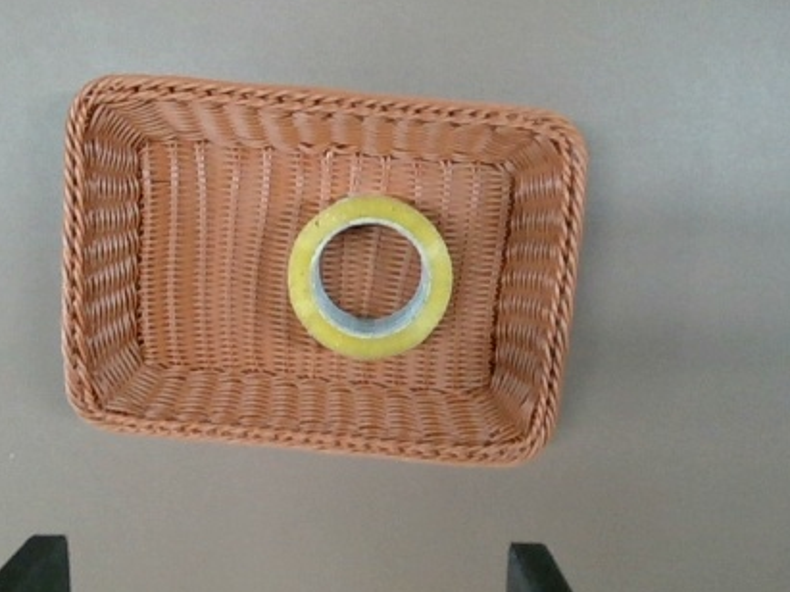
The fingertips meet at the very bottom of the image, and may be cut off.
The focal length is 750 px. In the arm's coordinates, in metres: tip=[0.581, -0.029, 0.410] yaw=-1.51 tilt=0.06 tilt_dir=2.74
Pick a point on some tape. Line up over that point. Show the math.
Tape: at (358, 337)
Where the gripper would land: (336, 317)
Gap right in the picture: about 0.015 m
Gap up in the picture: about -0.013 m
Picture right, in the arm's axes = (cos(yaw), sin(yaw)) = (cos(-1.51), sin(-1.51)) = (0.061, -0.998)
Picture up, in the arm's axes = (-sin(yaw), cos(yaw)) = (0.998, 0.061)
Move = gap right * picture right + gap up * picture up = 0.015 * (0.061, -0.998) + (-0.013) * (0.998, 0.061) = (-0.012, -0.016) m
Goal = tip + move = (0.581, -0.029) + (-0.012, -0.016) = (0.569, -0.045) m
Distance to move = sqrt((-0.012)^2 + (-0.016)^2) = 0.02000 m
Lined up to begin with (within 0.02 m)? 0.02000 >= 0.02, so no
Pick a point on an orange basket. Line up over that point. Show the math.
Orange basket: at (197, 179)
Where the gripper would land: (336, 317)
Gap right in the picture: about -0.102 m
Gap up in the picture: about 0.098 m
Picture right, in the arm's axes = (cos(yaw), sin(yaw)) = (cos(-1.51), sin(-1.51)) = (0.061, -0.998)
Picture up, in the arm's axes = (-sin(yaw), cos(yaw)) = (0.998, 0.061)
Move = gap right * picture right + gap up * picture up = -0.102 * (0.061, -0.998) + 0.098 * (0.998, 0.061) = (0.092, 0.108) m
Goal = tip + move = (0.581, -0.029) + (0.092, 0.108) = (0.673, 0.079) m
Distance to move = sqrt(0.092^2 + 0.108^2) = 0.142 m
Lined up to begin with (within 0.02 m)? 0.142 >= 0.02, so no
